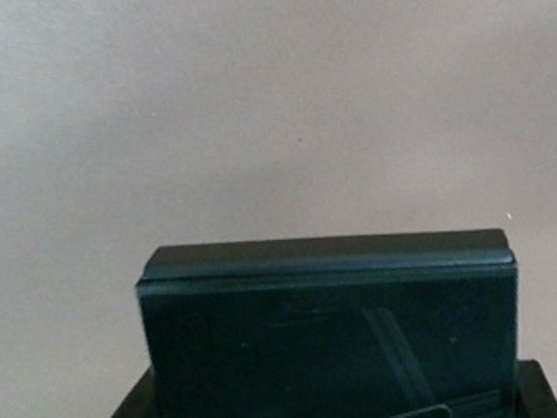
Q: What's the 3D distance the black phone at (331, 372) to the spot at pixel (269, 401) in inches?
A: 0.5 inches.
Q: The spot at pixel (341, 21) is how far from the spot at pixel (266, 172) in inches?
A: 2.9 inches.
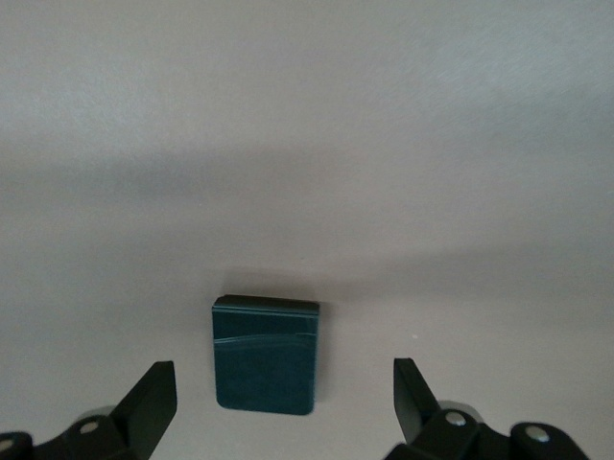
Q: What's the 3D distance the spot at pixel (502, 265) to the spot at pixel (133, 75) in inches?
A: 10.1 inches.
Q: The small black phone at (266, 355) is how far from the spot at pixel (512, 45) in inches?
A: 9.2 inches.
